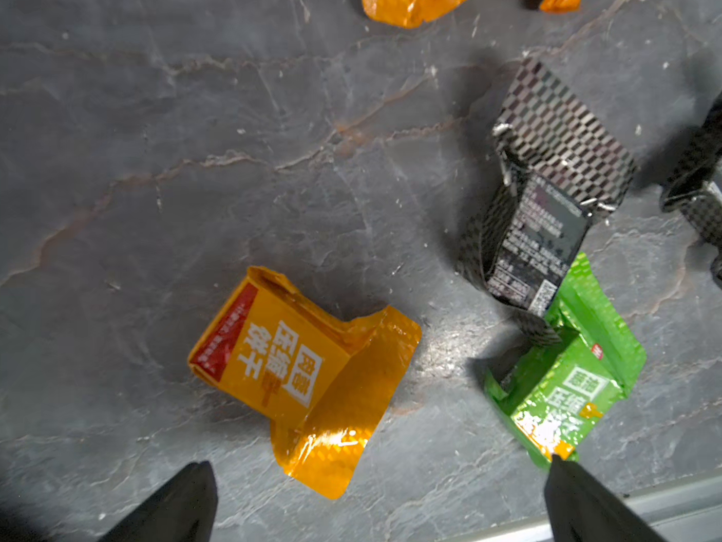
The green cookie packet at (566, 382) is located 9cm from the end effector's fingertips.
